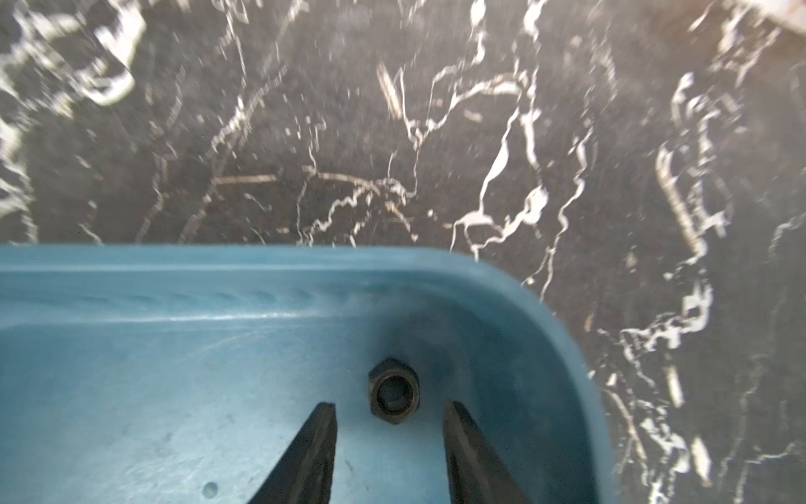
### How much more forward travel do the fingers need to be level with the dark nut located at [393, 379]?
2.5 centimeters

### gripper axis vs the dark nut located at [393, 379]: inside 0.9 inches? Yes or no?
Yes

